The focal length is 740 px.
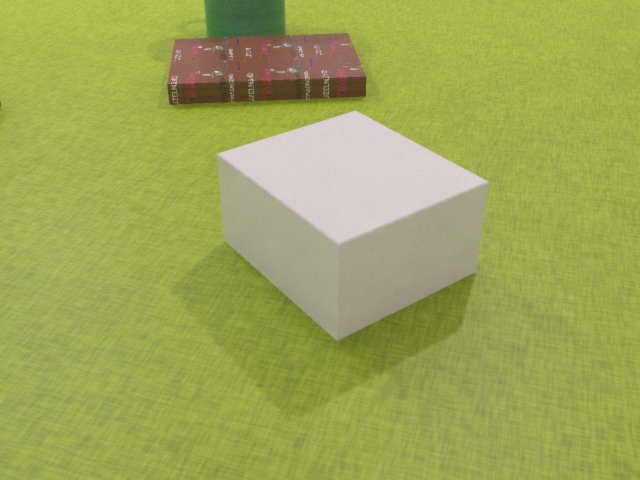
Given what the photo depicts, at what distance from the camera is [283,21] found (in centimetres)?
84.2

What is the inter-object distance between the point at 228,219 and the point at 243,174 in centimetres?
5.0

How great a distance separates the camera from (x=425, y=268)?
0.440 metres

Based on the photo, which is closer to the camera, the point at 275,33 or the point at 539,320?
the point at 539,320

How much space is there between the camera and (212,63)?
72.9 cm

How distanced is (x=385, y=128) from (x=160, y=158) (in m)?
0.204

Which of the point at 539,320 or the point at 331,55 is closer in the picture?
the point at 539,320

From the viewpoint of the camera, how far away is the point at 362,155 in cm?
46.6

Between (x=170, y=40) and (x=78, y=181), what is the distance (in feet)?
1.067

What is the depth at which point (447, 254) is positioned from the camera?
0.447 meters

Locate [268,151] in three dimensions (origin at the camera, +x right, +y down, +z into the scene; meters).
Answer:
(-0.033, -0.056, 0.470)

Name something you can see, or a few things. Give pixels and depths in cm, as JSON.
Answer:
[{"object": "box", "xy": [351, 218], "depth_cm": 40.4}]

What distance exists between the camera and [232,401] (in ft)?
1.257

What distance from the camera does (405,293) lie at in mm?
439

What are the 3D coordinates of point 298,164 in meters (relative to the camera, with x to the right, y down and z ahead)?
(-0.013, -0.046, 0.456)

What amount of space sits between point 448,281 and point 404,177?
72 millimetres

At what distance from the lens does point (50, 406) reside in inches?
14.96

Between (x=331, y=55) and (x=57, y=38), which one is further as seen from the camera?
(x=57, y=38)
